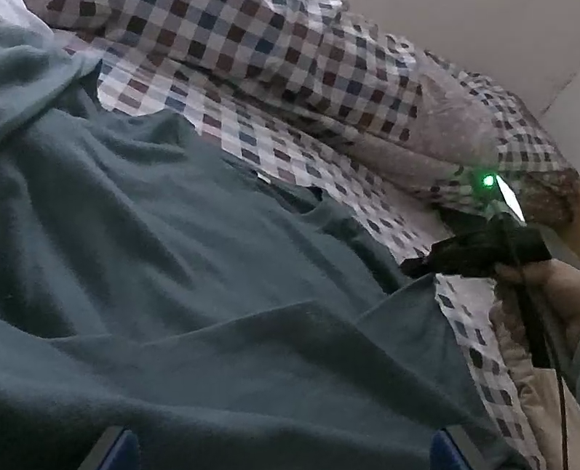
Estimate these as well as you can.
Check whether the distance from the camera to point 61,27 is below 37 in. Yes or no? Yes
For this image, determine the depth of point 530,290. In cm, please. ~39.6 cm
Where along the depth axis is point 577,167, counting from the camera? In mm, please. ~1251 mm
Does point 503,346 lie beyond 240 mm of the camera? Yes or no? Yes
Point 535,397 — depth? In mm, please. ~493 mm
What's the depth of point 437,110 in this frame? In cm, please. ~83.6 cm
